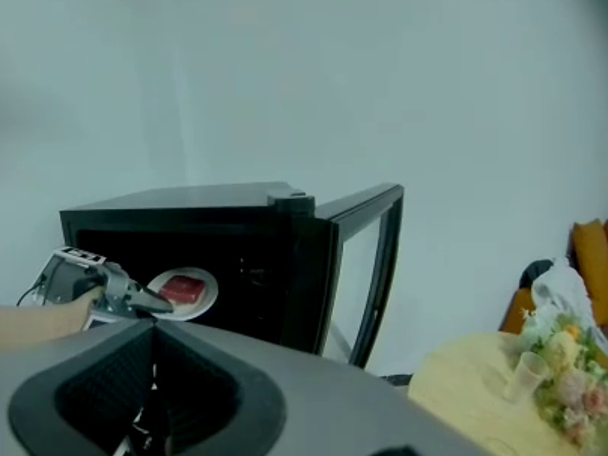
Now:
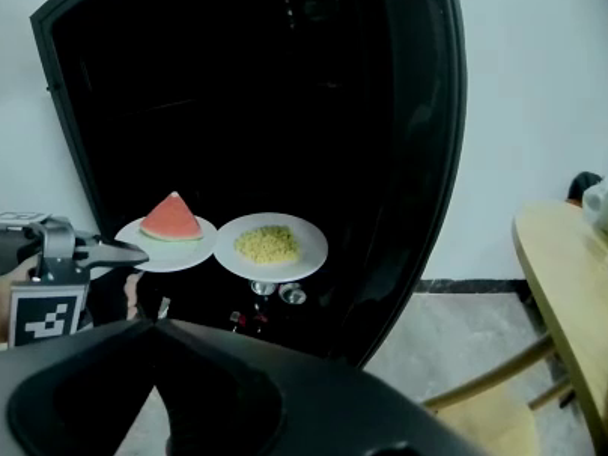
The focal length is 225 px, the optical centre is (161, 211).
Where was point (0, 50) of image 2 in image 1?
[32, 216]
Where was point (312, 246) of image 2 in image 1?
hidden
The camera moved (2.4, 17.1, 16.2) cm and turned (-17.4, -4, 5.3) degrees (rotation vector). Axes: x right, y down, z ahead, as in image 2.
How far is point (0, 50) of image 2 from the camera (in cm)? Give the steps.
In image 1: (32, 216)
Lens distortion: too large to triangulate
Depth by eye ≈ 28.5 cm
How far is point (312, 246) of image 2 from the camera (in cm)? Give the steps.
In image 1: hidden, so can't triangulate
Depth by eye ≈ 26.1 cm
